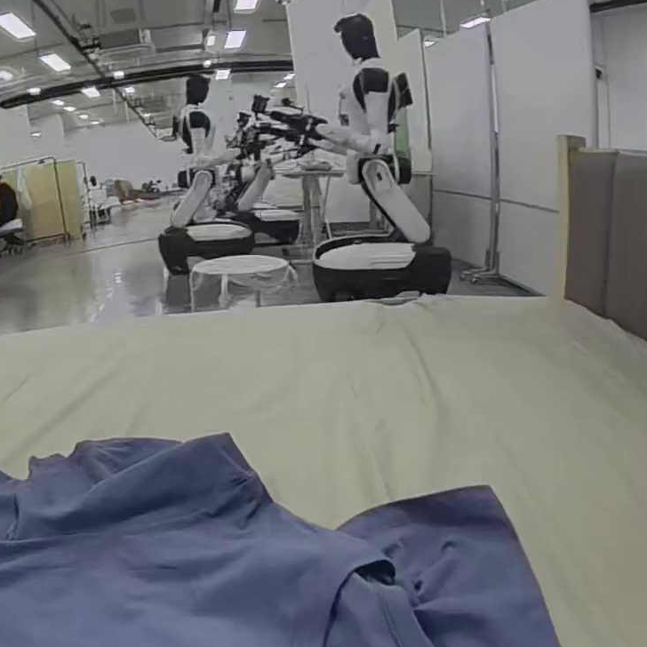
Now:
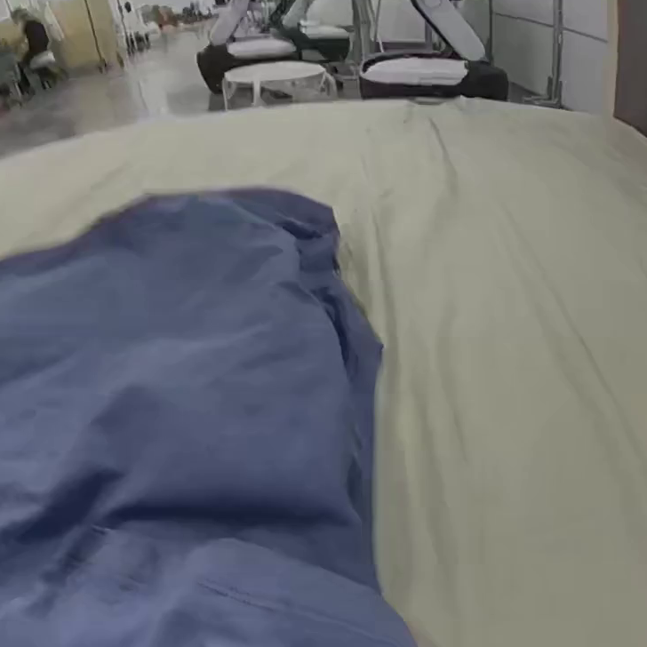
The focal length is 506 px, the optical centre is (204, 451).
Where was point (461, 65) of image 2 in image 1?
[409, 248]
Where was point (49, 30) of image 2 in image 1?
[19, 197]
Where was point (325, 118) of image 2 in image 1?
[303, 326]
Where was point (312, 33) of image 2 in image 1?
[265, 216]
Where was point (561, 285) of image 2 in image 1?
[557, 511]
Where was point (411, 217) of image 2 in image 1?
[409, 447]
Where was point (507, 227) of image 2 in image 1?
[498, 450]
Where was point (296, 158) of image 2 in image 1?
[284, 375]
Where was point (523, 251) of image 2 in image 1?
[518, 477]
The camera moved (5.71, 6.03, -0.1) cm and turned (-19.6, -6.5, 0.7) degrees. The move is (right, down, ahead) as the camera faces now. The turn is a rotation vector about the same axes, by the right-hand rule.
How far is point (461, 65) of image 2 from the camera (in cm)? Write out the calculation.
Same point in image 1: (409, 248)
Lens distortion: too large to triangulate
Depth by eye ≈ 169.3 cm
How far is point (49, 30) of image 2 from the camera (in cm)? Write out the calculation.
Same point in image 1: (19, 197)
Lens distortion: too large to triangulate
Depth by eye ≈ 569.6 cm
